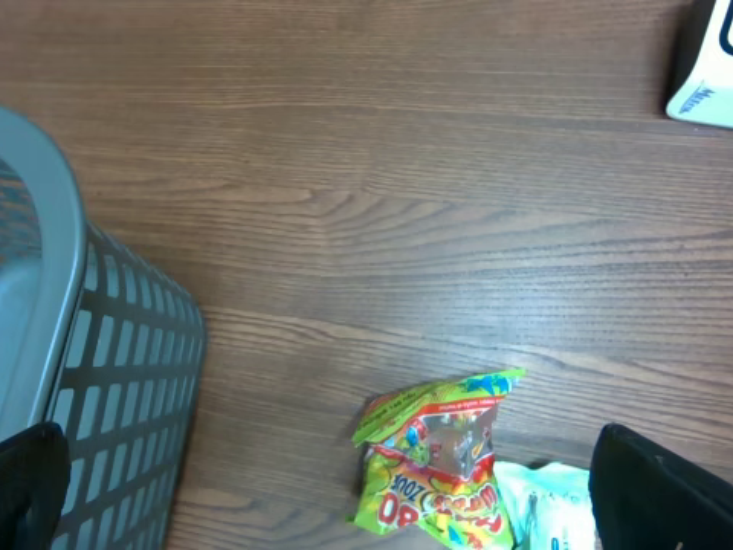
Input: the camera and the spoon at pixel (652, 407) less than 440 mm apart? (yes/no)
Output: no spoon in this image
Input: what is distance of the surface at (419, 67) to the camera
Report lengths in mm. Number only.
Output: 493
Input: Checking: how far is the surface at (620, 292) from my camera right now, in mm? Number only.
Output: 443
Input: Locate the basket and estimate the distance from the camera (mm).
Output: (61, 199), 184 mm
